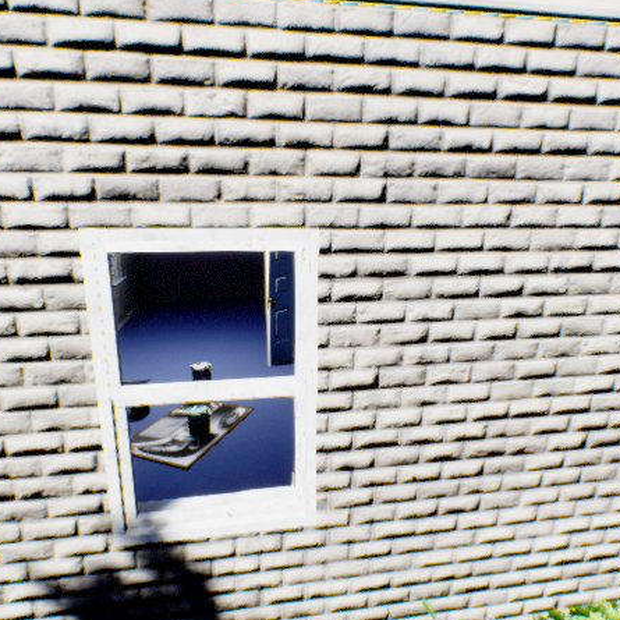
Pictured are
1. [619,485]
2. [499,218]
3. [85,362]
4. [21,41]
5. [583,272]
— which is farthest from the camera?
[619,485]

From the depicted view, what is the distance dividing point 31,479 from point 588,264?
3.00 metres

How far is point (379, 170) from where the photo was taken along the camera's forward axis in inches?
80.8

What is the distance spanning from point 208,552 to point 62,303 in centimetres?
150

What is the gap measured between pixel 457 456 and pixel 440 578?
0.83 meters

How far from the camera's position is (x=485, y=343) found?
235 centimetres

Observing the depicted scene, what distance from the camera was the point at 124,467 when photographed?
226cm

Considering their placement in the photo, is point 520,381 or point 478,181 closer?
point 478,181

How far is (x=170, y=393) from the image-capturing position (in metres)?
2.15

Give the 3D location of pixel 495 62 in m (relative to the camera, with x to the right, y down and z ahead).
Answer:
(0.84, -1.13, 2.01)

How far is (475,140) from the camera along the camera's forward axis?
2085 millimetres

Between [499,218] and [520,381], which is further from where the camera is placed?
[520,381]

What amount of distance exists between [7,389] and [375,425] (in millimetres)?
1767

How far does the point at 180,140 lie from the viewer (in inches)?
74.6

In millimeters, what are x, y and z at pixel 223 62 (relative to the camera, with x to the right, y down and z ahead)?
(-359, -1031, 1848)

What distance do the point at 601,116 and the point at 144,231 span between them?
2235 millimetres

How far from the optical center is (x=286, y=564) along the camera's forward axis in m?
2.50

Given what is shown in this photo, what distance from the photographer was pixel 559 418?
2544 millimetres

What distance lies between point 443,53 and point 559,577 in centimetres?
314

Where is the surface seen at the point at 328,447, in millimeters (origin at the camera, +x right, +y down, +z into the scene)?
(96, 728, 2361)

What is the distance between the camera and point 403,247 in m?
2.16

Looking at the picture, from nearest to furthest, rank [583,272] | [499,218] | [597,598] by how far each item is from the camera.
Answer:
[499,218], [583,272], [597,598]

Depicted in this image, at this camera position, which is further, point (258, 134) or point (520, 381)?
point (520, 381)
